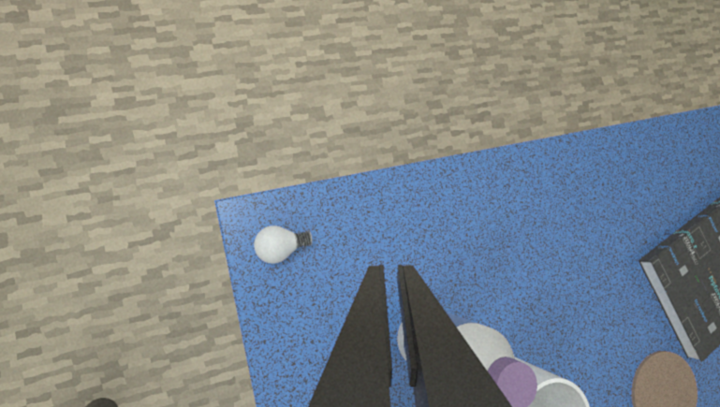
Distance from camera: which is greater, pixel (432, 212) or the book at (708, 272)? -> the book at (708, 272)
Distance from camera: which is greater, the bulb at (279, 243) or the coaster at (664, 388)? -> the coaster
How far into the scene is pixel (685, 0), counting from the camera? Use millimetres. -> approx. 1850mm
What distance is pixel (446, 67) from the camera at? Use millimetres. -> approx. 1484mm
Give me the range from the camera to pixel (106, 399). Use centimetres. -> approx. 111.0cm
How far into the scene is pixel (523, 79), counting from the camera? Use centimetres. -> approx. 157.3cm
